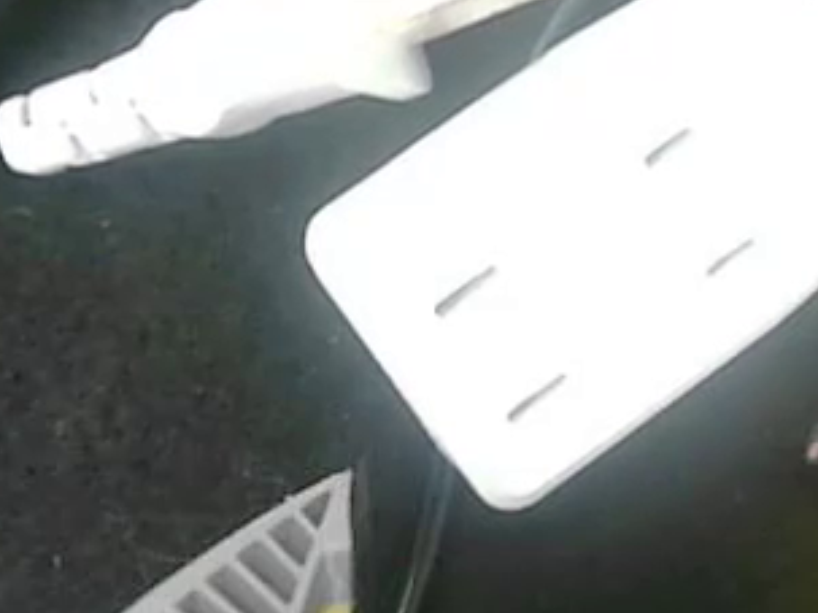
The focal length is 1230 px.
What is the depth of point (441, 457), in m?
0.13
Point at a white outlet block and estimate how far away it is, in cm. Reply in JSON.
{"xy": [649, 195], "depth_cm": 10.5}
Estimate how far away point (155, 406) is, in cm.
12.9
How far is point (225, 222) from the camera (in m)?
0.13
